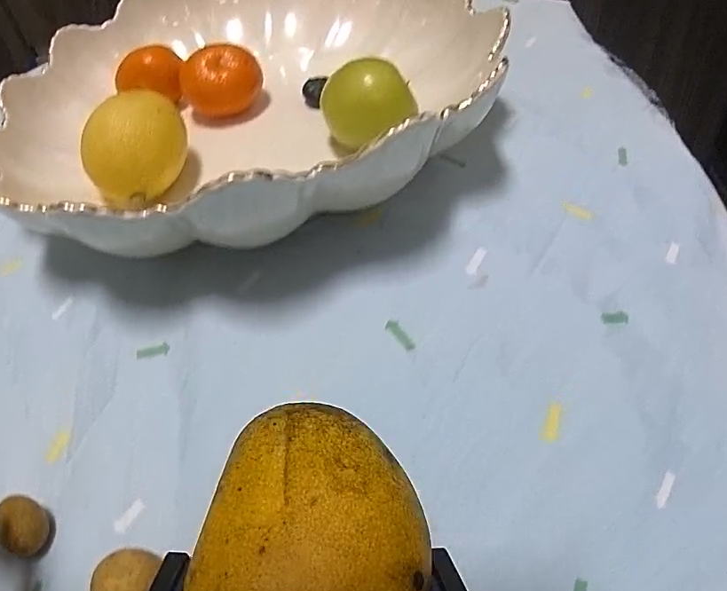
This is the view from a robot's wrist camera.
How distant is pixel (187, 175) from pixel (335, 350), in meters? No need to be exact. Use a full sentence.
Going straight from pixel (335, 350) to pixel (187, 175) covers 0.13m.
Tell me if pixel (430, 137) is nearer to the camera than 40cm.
yes
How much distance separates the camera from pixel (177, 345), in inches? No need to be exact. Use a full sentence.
The range from the camera to pixel (177, 345) is 8in.
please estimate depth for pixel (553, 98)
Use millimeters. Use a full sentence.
Measured from the camera, pixel (553, 98) is 304mm away.
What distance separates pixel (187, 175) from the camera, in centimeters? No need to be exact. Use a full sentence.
Pixel (187, 175) lies at roughly 27cm from the camera.
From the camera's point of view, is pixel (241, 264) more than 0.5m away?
no
